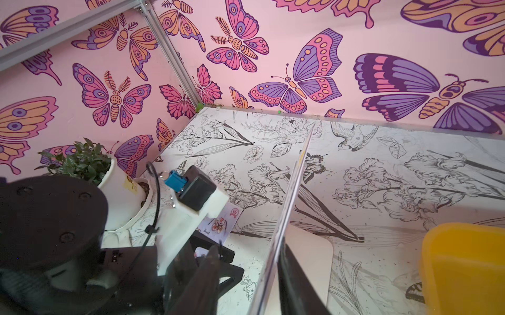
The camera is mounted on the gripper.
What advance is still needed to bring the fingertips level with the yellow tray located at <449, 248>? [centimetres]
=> I'd say 10.6 cm.
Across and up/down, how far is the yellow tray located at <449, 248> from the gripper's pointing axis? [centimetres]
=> The sideways and vertical offset from the gripper's axis to the yellow tray located at <449, 248> is 28.1 cm to the right and 13.3 cm down.
